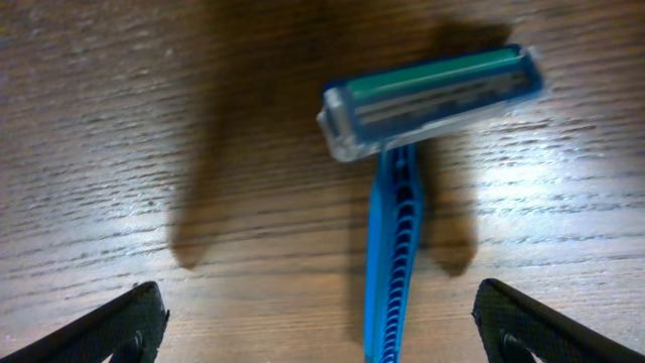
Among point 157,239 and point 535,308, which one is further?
point 157,239

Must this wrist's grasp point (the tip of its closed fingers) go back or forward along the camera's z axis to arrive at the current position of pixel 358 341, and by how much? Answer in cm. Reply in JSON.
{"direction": "forward", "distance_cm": 2.8}

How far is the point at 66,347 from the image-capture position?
6.0 cm

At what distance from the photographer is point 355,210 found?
87 millimetres

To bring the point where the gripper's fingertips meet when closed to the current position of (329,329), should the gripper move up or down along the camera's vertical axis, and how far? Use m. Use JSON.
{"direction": "down", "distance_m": 0.020}

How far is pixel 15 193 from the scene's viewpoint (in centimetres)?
8.6

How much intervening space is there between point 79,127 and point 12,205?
0.120ft

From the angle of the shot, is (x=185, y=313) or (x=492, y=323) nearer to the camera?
(x=492, y=323)

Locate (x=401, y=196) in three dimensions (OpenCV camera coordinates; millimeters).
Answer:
(18, 3, 76)

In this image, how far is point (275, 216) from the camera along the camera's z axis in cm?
8.9

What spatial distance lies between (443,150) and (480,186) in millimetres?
15

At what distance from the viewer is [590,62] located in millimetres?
65

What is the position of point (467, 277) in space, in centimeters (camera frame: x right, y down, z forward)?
(4.5, 3.0, 10.2)

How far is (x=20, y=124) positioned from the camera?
75mm

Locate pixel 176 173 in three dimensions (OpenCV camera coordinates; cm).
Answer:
(-3.7, -0.2, 8.2)

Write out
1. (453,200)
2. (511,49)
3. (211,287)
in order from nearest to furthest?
(511,49), (453,200), (211,287)

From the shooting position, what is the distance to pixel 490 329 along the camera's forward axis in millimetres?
88

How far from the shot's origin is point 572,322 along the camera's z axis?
0.220 ft

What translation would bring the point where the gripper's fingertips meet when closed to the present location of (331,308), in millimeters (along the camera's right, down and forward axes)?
(3, 9, 16)

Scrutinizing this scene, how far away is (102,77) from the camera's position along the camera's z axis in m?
0.07

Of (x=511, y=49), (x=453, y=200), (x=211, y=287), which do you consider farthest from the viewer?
(x=211, y=287)

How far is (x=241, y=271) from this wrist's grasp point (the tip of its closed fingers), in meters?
0.03

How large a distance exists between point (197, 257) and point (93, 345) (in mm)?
35

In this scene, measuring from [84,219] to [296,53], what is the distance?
0.08 m

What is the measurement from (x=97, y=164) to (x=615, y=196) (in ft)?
0.43

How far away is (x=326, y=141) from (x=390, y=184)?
1.8 centimetres

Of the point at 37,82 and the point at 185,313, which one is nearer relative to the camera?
the point at 37,82
